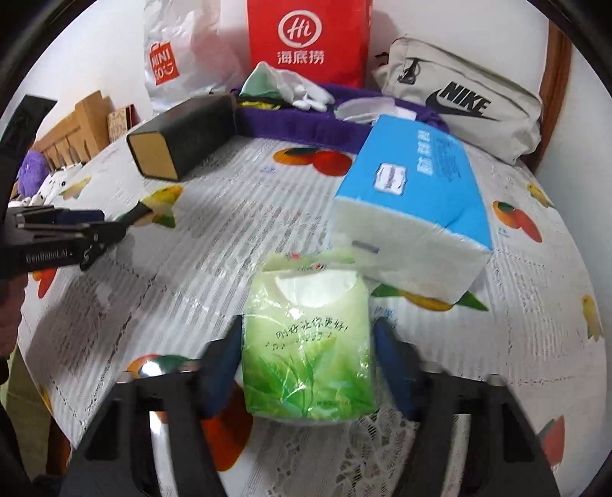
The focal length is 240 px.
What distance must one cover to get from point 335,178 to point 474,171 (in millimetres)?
207

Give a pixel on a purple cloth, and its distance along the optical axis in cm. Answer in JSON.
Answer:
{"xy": [306, 122], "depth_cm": 23.3}

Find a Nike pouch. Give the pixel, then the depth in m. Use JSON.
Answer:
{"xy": [463, 107], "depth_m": 0.279}

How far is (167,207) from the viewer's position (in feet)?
0.606

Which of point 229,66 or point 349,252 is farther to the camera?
point 229,66

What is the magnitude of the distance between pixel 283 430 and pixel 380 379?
0.055 meters

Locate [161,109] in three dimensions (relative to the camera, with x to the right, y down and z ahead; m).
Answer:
(-0.361, -0.365, 0.397)

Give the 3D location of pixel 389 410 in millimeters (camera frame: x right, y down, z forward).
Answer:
(39, 75, 95)

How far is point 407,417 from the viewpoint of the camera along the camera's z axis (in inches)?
2.50

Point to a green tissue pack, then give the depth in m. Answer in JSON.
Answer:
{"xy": [308, 344], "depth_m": 0.093}

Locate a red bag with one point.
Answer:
(306, 38)

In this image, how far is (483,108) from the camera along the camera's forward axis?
26.1 cm

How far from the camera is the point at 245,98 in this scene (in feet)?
0.881

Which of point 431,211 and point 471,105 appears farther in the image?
point 471,105

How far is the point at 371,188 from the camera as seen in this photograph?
0.110 m

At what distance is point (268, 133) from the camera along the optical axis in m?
0.256

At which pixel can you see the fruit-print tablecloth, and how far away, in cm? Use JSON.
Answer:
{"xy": [237, 229], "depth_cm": 16.7}

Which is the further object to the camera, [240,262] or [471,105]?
[471,105]

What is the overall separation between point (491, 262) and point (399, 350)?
139 millimetres

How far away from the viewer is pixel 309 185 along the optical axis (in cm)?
20.3

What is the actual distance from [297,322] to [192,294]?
0.076 meters

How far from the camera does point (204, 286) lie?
0.136 metres

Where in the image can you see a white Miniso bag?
[176,57]
